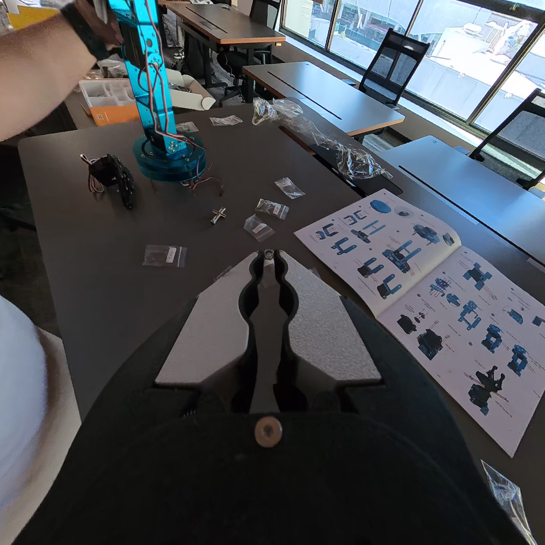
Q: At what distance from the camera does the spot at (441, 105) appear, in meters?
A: approx. 2.784 m
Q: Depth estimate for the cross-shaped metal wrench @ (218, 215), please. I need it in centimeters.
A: approx. 42.5 cm
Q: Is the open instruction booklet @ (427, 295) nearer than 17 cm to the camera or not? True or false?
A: false
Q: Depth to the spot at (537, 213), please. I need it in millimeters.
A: approx. 1284 mm
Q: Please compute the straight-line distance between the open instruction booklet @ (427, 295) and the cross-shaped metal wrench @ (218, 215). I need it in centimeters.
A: approx. 39.1 cm
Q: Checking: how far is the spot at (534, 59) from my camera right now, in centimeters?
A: approx. 210.1 cm
